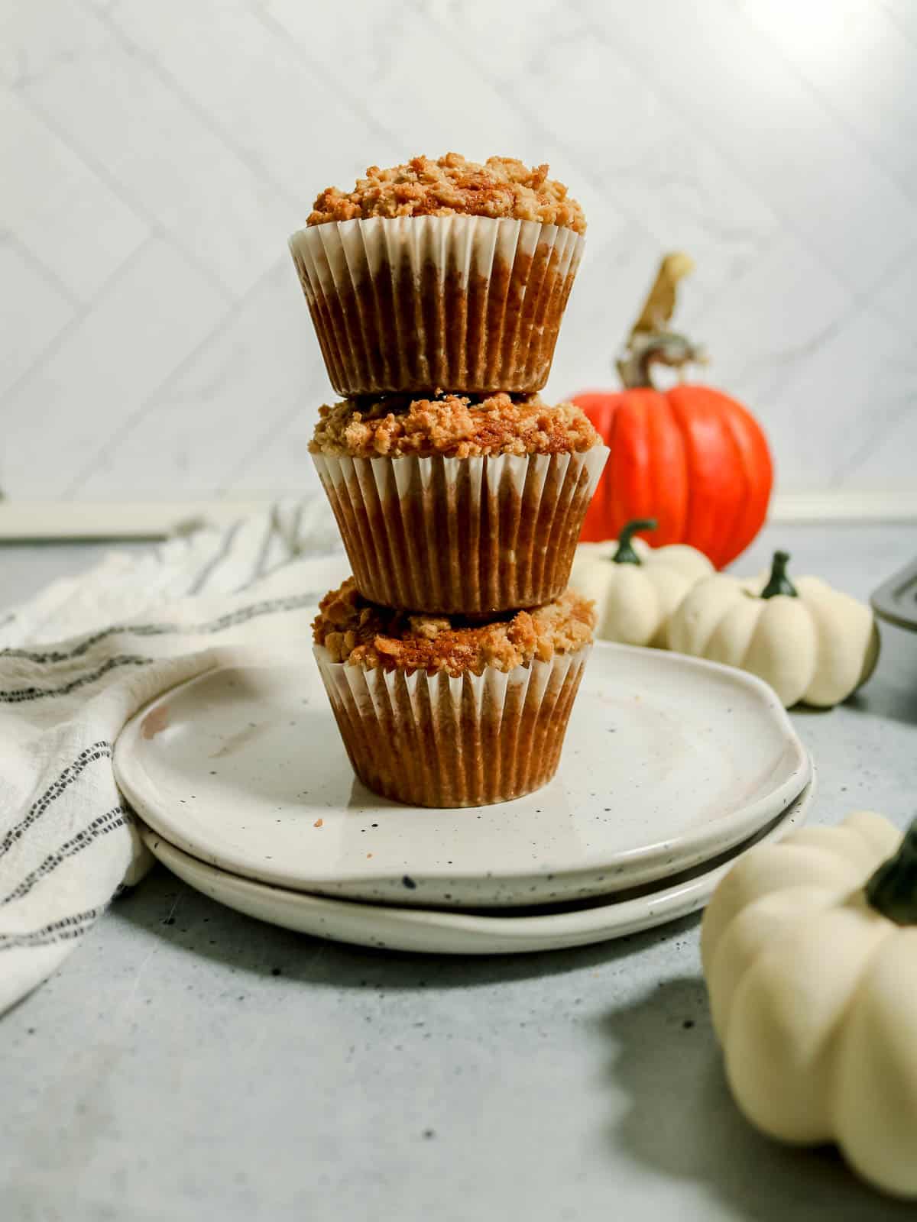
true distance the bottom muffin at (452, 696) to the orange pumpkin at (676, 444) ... 0.297 m
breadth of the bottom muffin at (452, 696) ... 0.062 m
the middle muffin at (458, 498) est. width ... 0.064 m
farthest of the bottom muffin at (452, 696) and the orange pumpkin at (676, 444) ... the orange pumpkin
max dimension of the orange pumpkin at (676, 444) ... 0.131 m
